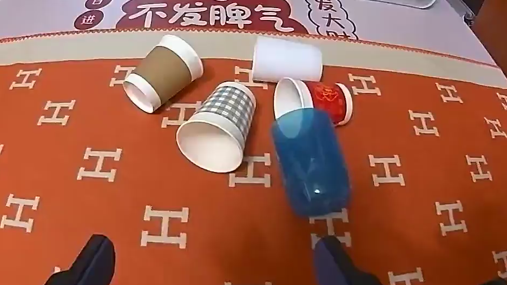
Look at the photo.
true distance the orange H-patterned cloth at x=27, y=151 to the translucent blue plastic cup at x=312, y=165 (centimeters) ... 35.2
the orange H-patterned cloth compared to the translucent blue plastic cup, nearer ... translucent blue plastic cup
est. length of the translucent blue plastic cup (centimeters) ... 11.6
